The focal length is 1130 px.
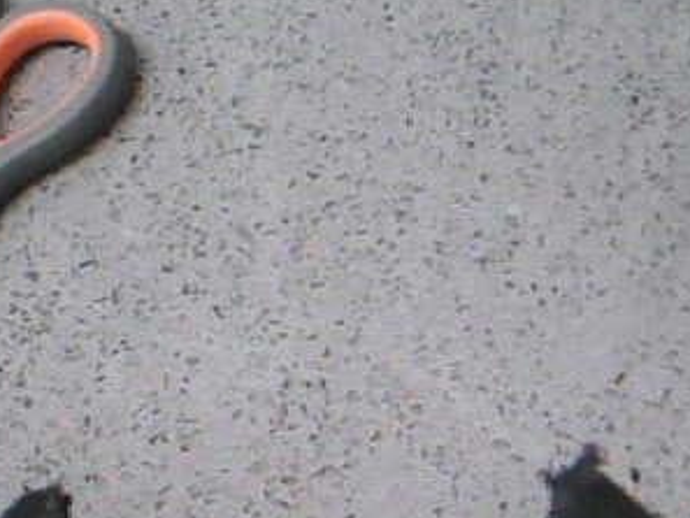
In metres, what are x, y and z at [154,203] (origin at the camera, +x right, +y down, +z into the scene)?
(-0.046, -0.013, 0.273)

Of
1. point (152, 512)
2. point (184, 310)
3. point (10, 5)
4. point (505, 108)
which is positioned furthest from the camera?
point (10, 5)

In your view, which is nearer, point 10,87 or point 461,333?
point 461,333

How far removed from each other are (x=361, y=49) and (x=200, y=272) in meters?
0.075

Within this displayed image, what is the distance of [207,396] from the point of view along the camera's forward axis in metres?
0.245

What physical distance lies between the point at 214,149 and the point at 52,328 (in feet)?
0.195

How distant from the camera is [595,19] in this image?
291mm

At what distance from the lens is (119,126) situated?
28.6 cm

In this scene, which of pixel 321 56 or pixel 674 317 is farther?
pixel 321 56

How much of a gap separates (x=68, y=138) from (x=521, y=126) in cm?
11.0

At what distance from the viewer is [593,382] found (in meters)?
0.241

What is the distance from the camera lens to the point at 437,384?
0.243 metres

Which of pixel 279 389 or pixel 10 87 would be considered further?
pixel 10 87

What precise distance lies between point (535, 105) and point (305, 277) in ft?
0.237

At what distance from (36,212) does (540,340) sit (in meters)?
0.124

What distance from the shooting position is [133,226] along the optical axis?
0.885 ft

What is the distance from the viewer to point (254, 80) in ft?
0.951

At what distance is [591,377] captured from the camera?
242 mm

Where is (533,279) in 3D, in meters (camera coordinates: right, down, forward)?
(0.042, 0.005, 0.254)

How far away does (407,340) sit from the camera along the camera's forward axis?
0.249 meters

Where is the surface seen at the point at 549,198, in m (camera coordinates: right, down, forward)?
(0.047, -0.014, 0.265)

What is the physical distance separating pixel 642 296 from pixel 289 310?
0.078m

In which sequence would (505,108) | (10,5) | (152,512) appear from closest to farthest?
(152,512) < (505,108) < (10,5)
